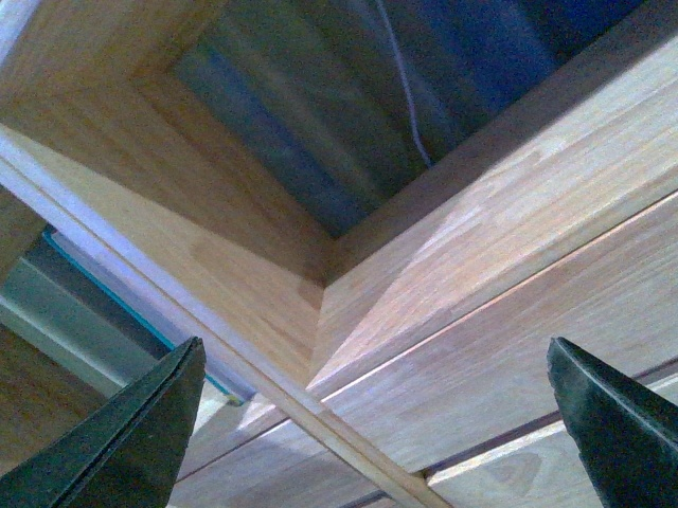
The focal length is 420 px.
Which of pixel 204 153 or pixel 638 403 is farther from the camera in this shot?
pixel 204 153

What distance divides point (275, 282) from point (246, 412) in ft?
0.445

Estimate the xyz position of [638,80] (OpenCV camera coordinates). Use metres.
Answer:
(0.252, -0.150, 0.351)

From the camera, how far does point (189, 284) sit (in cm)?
34.5

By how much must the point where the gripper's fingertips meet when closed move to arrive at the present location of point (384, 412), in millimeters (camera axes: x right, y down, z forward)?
(33, 115, 277)

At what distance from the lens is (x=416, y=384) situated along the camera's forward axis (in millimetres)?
356

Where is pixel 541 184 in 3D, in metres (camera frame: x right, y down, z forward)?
(0.165, -0.060, 0.341)

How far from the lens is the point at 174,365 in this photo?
0.279 feet

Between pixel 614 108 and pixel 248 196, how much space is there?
38.2 centimetres

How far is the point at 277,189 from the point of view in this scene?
0.587m

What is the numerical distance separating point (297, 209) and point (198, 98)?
0.197m

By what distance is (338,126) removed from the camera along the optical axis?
68.4cm

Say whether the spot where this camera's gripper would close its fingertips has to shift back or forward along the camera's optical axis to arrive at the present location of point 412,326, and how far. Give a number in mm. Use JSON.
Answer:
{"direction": "forward", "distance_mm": 230}

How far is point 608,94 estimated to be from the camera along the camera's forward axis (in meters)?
0.368

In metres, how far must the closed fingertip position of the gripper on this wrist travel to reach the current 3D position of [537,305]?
0.247

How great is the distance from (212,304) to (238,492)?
0.250 meters

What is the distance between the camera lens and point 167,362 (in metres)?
0.087

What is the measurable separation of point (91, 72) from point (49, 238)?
0.152 metres

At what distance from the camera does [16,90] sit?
300 millimetres

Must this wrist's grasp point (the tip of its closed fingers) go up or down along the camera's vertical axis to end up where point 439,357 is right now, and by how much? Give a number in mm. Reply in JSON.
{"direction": "down", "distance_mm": 57}

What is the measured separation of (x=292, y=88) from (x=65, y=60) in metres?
0.390

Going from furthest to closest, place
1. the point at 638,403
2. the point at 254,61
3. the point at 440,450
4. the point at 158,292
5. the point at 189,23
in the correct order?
the point at 254,61 > the point at 189,23 > the point at 440,450 > the point at 158,292 > the point at 638,403

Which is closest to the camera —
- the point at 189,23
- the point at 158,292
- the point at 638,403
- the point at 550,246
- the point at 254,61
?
the point at 638,403

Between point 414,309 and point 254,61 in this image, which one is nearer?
point 414,309

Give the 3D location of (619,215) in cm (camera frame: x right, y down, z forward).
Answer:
(18.1, -2.8, 27.0)

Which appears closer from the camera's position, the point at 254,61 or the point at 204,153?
the point at 204,153

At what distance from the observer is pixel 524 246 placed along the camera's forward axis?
300mm
